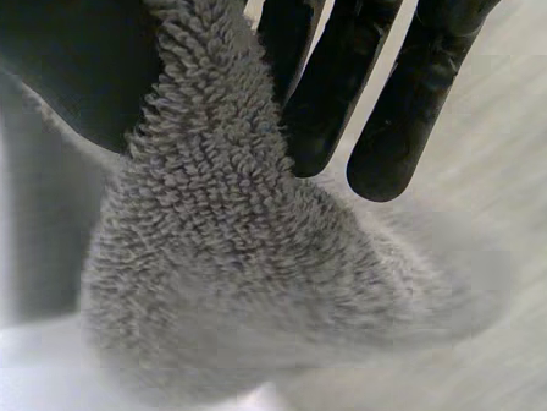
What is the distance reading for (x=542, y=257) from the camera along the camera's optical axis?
20.52 inches

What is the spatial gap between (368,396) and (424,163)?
0.930 ft

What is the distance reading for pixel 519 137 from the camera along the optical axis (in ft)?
1.773

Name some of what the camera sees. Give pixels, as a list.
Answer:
- towel (214, 267)

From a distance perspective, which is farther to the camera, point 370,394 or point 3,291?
point 370,394

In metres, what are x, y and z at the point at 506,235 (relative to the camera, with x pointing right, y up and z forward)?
(0.248, -0.032, 0.538)

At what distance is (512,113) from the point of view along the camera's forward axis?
0.546 meters

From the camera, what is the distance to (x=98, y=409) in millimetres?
405

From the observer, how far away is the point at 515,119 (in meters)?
0.544

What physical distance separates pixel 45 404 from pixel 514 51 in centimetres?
58.3

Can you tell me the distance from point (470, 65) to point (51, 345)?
1.751 feet

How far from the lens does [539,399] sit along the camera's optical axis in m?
0.512

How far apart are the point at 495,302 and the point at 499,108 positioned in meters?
0.213

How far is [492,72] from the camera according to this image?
0.558 meters

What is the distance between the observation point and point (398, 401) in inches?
22.45

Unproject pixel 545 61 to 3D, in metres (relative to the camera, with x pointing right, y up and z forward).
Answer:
(0.292, 0.155, 0.536)
